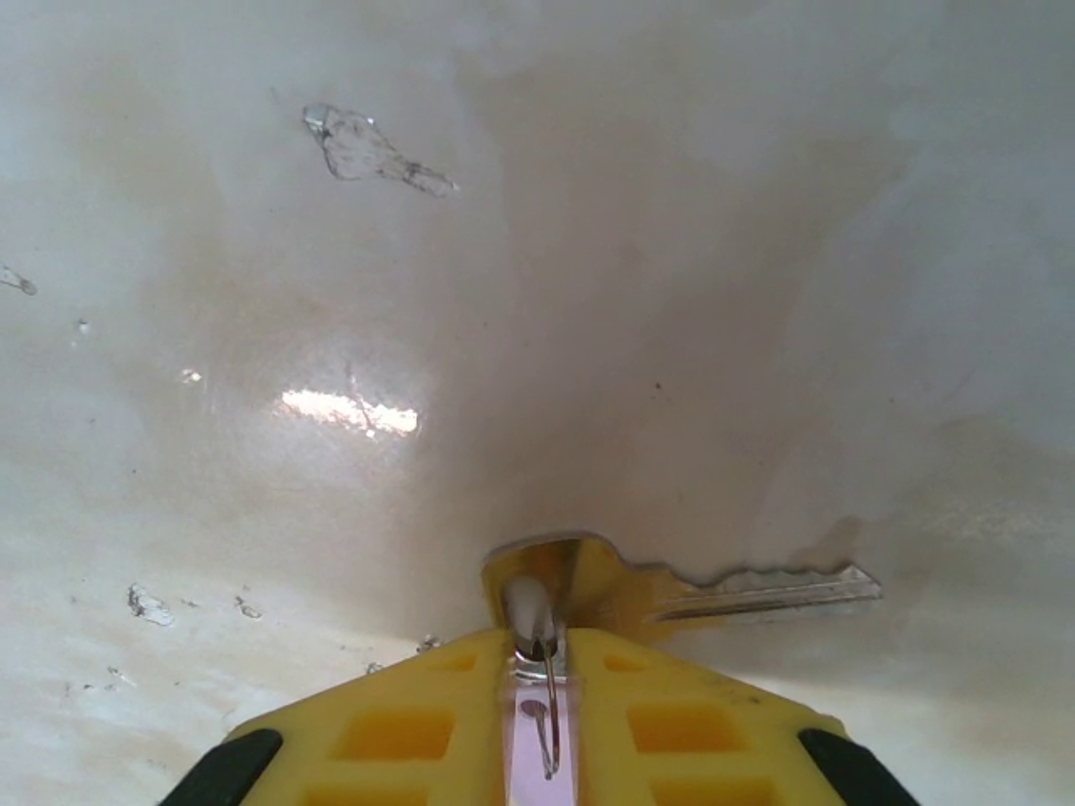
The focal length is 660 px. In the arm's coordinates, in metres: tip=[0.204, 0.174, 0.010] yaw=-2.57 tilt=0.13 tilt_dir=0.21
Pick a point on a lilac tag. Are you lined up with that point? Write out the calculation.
Lilac tag: pixel (541, 739)
Spot straight below the gripper: (543, 654)
Gap right in the image ≈ -0.001 m
Gap up in the image ≈ -0.018 m
Image right, in the arm's axes = (cos(yaw), sin(yaw)) = (cos(-2.57), sin(-2.57)) = (-0.841, -0.541)
Image up, in the arm's axes = (-sin(yaw), cos(yaw)) = (0.541, -0.841)
Move = gap right × image right + gap up × image up = -0.001 × (-0.841, -0.541) + (-0.018) × (0.541, -0.841) = (-0.009, 0.016) m
Goal = tip + move = (0.204, 0.174) + (-0.009, 0.016) = (0.195, 0.190) m
Distance to move = √((-0.009)² + 0.016²) = 0.018 m
Lined up (within 0.02 m)? 0.018 < 0.02, so yes
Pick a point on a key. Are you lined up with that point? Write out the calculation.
Key: pixel (739, 590)
Spot straight below the gripper: (543, 654)
Gap right in the image ≈ 0.026 m
Gap up in the image ≈ 0.012 m
Image right, in the arm's axes = (cos(yaw), sin(yaw)) = (cos(-2.57), sin(-2.57)) = (-0.841, -0.541)
Image up, in the arm's axes = (-sin(yaw), cos(yaw)) = (0.541, -0.841)
Move = gap right × image right + gap up × image up = 0.026 × (-0.841, -0.541) + 0.012 × (0.541, -0.841) = (-0.015, -0.024) m
Goal = tip + move = (0.204, 0.174) + (-0.015, -0.024) = (0.189, 0.150) m
Distance to move = √((-0.015)² + (-0.024)²) = 0.028 m
Lined up (within 0.02 m)? 0.028 ≥ 0.02, so no
